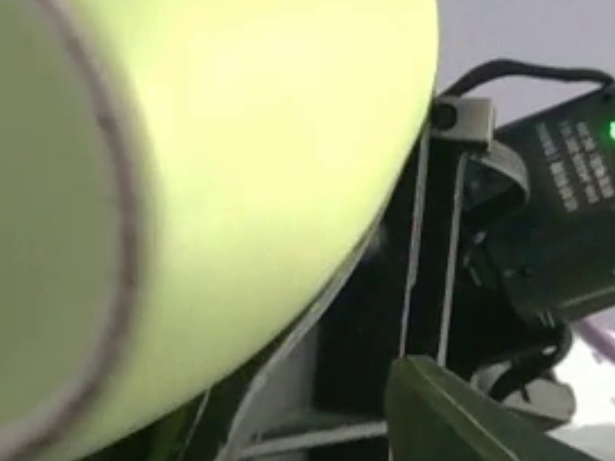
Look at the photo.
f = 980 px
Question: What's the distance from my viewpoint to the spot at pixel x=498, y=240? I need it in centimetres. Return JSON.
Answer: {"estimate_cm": 27.8}

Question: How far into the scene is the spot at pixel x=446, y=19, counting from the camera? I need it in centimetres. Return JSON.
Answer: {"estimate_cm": 75.5}

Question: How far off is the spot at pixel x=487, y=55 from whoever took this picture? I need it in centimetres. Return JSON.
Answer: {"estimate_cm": 76.5}

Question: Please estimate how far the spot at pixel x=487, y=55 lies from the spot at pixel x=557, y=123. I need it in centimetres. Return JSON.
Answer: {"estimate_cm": 50.0}

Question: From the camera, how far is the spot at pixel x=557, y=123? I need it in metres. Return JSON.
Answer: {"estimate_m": 0.281}

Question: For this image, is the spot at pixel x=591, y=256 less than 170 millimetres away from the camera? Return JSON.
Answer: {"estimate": false}

